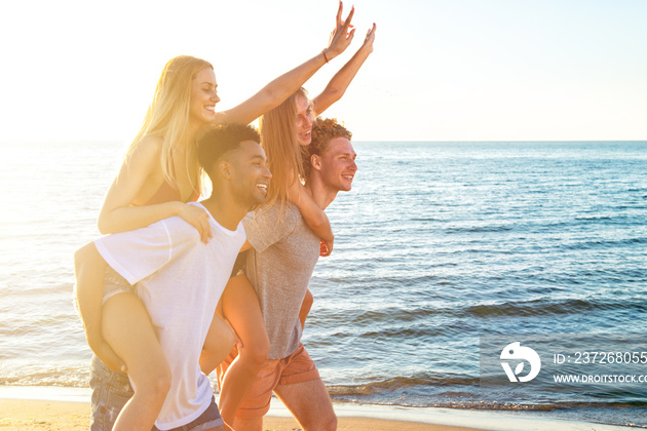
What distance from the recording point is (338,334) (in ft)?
33.2

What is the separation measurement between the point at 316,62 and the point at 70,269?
13347mm

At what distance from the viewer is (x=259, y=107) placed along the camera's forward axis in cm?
346

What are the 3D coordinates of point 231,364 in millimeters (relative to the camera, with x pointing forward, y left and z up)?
(3702, 551, -895)

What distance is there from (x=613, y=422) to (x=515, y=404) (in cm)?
107

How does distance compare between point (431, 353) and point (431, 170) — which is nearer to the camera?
point (431, 353)

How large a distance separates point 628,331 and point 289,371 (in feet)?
29.5

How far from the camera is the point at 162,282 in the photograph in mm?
2707

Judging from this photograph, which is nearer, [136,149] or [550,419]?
[136,149]

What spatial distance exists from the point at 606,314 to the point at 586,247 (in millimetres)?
8539

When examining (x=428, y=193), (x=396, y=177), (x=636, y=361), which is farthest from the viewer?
(x=396, y=177)

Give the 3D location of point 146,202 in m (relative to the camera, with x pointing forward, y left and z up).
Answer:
(2.95, 0.85, 0.06)

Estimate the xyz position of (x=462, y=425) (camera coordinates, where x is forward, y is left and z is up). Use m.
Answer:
(6.71, -1.50, -2.27)

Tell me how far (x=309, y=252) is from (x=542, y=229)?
21933mm

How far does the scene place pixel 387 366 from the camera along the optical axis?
8630 mm

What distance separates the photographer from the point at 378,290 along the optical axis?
42.8 ft

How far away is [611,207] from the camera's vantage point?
105 feet

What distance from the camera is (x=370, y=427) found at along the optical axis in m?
6.56

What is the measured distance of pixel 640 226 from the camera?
83.3ft

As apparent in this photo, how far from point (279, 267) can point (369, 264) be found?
493 inches

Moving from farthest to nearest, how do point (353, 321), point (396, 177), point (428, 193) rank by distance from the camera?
point (396, 177) > point (428, 193) > point (353, 321)

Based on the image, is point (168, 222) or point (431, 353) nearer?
point (168, 222)

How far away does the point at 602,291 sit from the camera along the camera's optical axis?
13.8m
